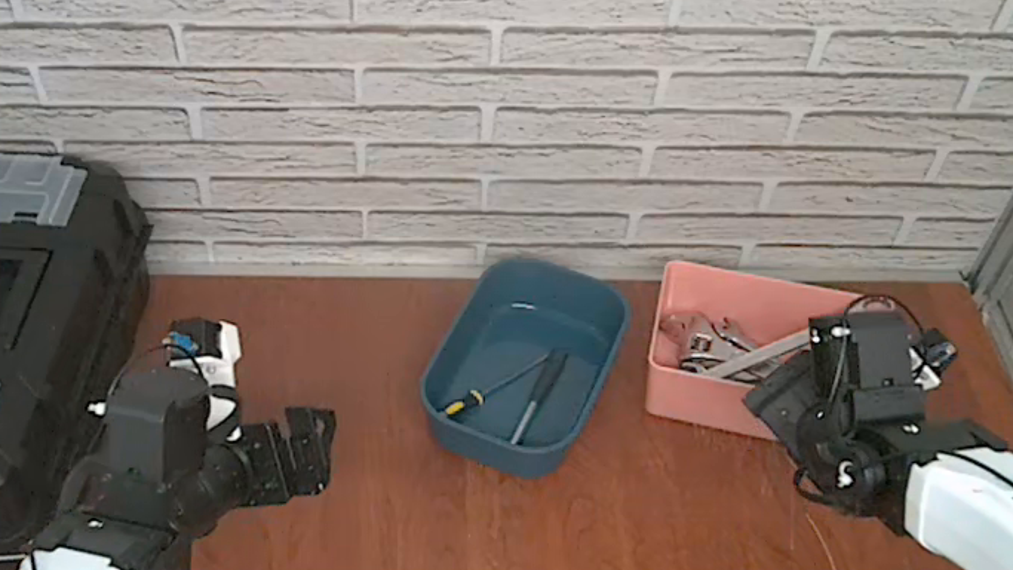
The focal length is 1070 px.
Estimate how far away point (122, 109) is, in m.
1.104
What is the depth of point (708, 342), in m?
1.142
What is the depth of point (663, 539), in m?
1.015
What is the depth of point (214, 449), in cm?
76.3
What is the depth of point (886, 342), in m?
0.721
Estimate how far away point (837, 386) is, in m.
0.727
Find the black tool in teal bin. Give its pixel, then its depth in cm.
(540, 364), 114.3 cm
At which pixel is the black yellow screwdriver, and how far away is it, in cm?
(467, 398), 110.5 cm
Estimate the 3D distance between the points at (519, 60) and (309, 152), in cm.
24.3
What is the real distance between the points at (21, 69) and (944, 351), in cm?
88.3
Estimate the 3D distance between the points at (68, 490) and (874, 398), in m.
0.536
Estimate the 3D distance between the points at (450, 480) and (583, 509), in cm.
13.3
